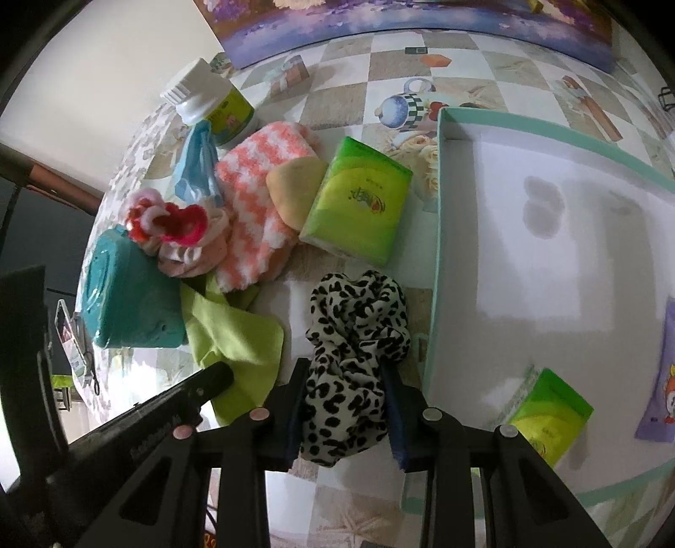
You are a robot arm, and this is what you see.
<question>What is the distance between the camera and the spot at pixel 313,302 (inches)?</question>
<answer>4.8 inches.</answer>
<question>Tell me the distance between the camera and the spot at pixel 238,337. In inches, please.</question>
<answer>6.3 inches.</answer>
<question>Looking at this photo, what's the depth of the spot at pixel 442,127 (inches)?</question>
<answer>5.0 inches.</answer>
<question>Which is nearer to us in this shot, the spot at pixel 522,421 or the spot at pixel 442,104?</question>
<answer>The spot at pixel 522,421.</answer>
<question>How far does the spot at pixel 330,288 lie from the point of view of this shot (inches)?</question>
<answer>5.0 inches.</answer>
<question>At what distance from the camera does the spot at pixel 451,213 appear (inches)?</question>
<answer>5.5 inches.</answer>
